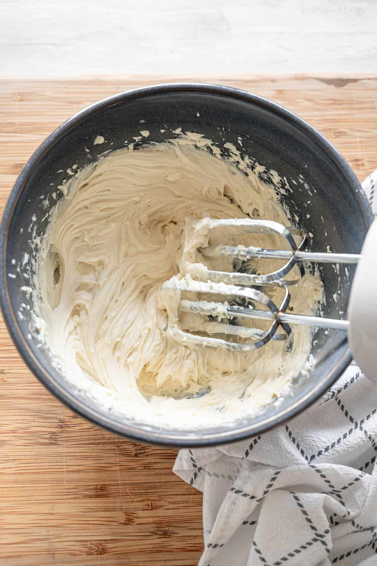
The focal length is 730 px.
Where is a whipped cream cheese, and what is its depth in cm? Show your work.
Position in the image: (131, 274)
Endpoints: (131, 145), (188, 428)
Apparent size = √((188 − 131)² + (428 − 145)²) = 289 px
Real size ≈ 17.5 cm
Depth = focal length × real size / apparent size = 730 × 17.5 / 289 = 44.2 cm
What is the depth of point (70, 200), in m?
0.42
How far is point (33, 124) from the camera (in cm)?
47.3
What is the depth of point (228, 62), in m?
0.52
